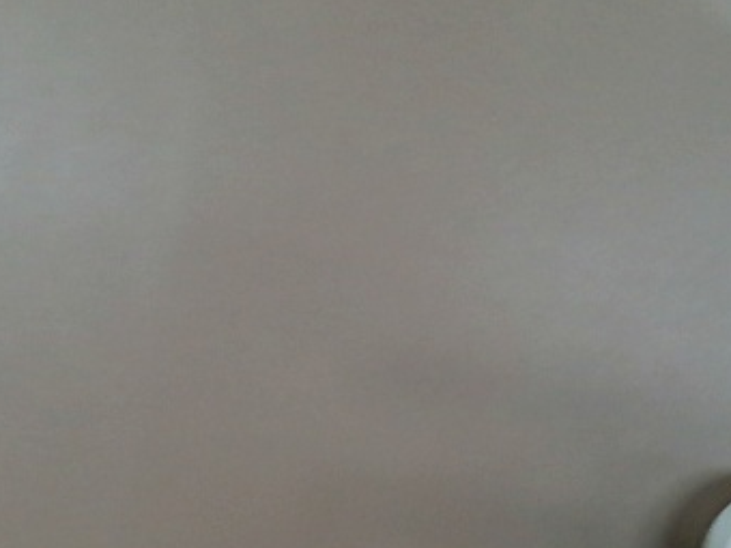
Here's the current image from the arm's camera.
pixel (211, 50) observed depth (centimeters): 55.2
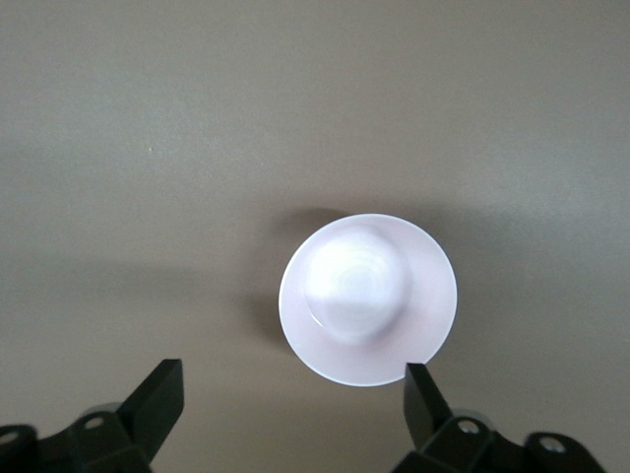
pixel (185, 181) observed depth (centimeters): 27.7
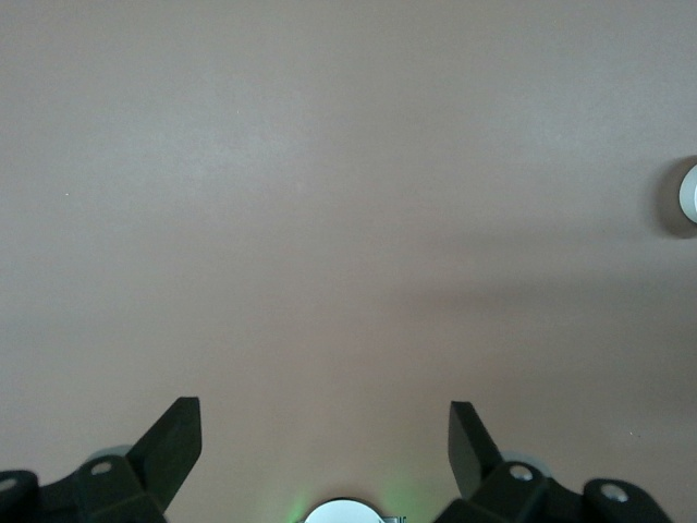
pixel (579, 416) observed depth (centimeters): 67.9
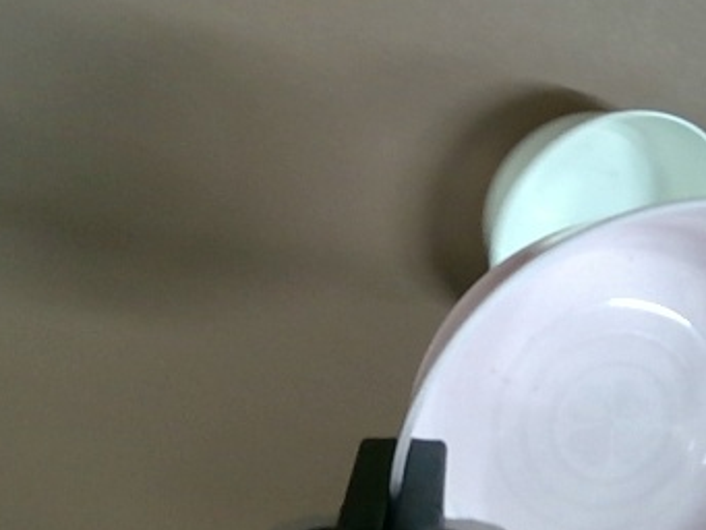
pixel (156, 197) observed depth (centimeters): 34.1
